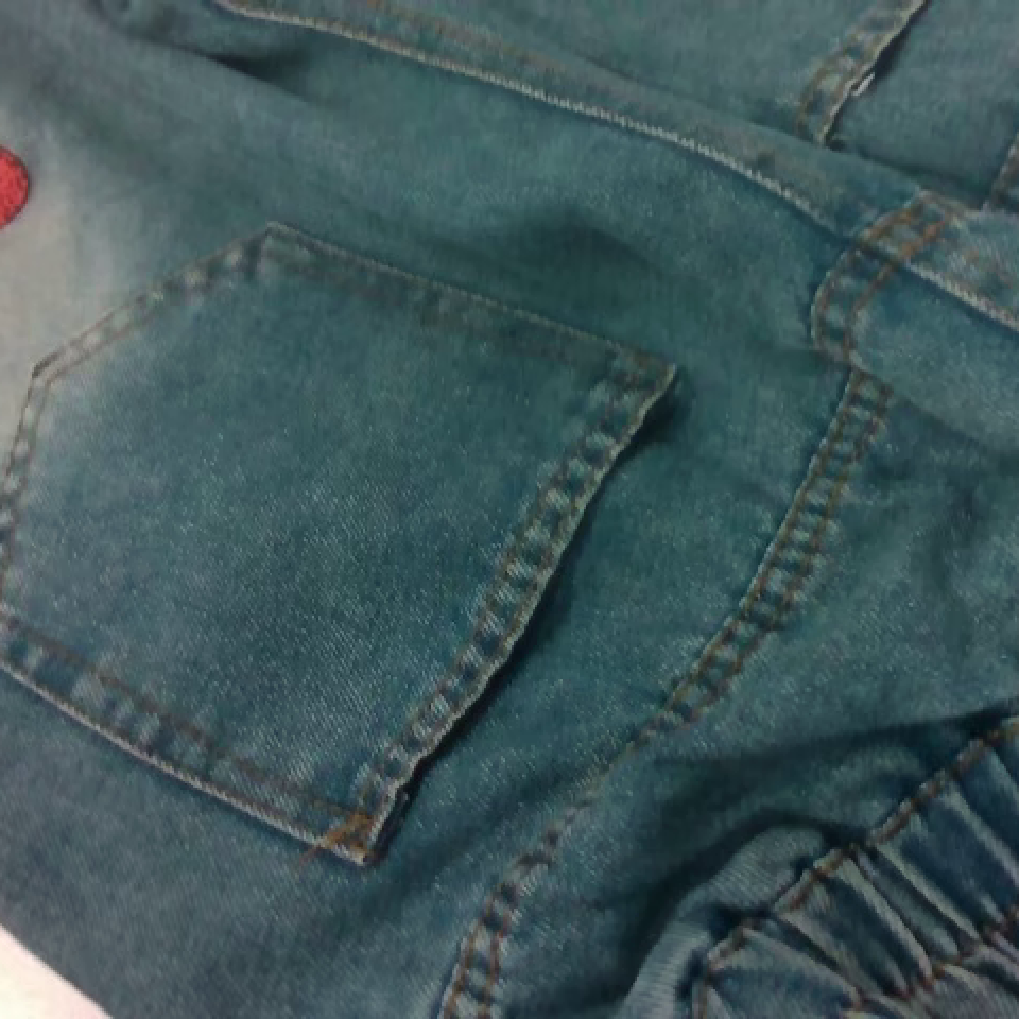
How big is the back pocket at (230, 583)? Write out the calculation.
Actual span ≈ 11.1 cm
Edges: (129, 753), (413, 277)
Span in pixels = sqrt((413 - 129)^2 + (753 - 277)^2) = 554 px
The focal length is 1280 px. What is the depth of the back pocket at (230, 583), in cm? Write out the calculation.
Distance = focal length * actual span / span in pixels = 1280 * 11.1 / 554 = 25.6 cm
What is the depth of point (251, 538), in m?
0.259
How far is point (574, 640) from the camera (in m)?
0.233
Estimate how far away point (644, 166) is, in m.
0.260
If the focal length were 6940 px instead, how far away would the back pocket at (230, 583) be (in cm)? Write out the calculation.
Distance = focal length * actual span / span in pixels = 6940 * 11.1 / 554 = 139.1 cm
